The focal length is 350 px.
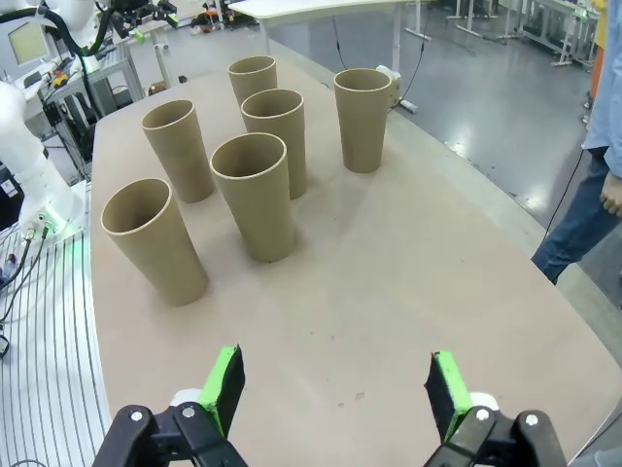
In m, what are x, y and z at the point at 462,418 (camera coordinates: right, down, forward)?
(0.048, 0.055, 0.094)

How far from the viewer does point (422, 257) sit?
18.47 inches

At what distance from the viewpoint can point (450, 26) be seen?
4124 mm

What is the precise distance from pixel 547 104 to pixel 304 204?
10.901 ft

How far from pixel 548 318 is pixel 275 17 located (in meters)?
1.83

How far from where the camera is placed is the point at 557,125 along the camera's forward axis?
235.9 centimetres

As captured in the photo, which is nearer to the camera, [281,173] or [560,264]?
[281,173]

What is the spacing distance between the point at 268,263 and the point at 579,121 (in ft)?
11.35

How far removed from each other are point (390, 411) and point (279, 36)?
4.63m

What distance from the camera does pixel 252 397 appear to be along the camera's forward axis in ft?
1.20

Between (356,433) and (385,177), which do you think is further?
(385,177)

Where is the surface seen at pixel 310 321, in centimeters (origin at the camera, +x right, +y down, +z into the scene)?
(0.0, 9.4, 42.3)

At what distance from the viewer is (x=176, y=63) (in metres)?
3.79

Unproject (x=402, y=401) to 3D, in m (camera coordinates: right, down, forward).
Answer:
(0.102, 0.172, 0.348)

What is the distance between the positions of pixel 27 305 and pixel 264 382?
0.67m

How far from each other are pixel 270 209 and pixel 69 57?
3146mm

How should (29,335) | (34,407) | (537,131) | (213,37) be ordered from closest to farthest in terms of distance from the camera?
1. (34,407)
2. (29,335)
3. (537,131)
4. (213,37)

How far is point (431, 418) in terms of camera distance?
33.1 cm

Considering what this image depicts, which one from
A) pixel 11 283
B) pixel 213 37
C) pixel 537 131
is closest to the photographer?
pixel 11 283

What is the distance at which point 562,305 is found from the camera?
394mm

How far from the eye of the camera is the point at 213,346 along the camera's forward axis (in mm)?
411

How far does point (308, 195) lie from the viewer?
1.862ft

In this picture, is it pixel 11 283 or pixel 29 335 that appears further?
pixel 11 283
